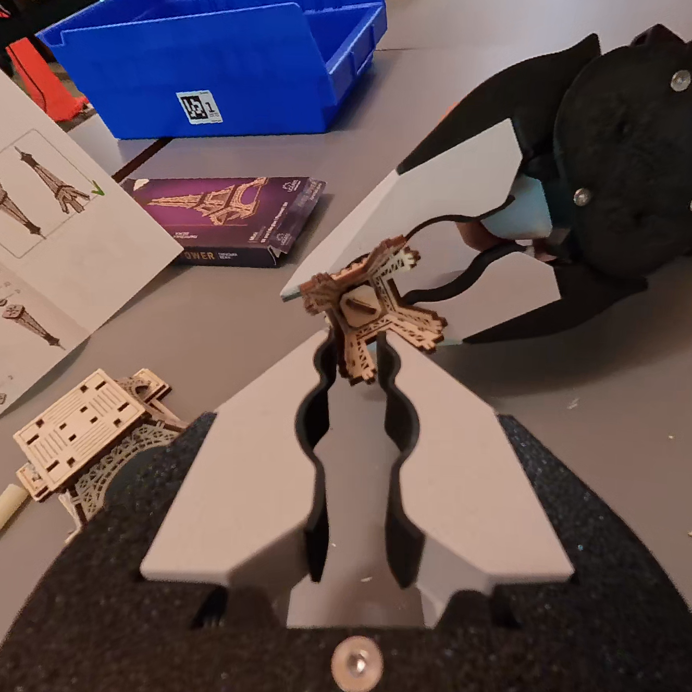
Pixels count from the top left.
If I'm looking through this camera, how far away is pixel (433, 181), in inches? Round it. 6
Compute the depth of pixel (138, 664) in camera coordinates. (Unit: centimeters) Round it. 5
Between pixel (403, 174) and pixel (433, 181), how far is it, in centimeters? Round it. 1
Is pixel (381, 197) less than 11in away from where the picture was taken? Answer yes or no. yes
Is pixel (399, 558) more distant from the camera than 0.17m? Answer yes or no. no
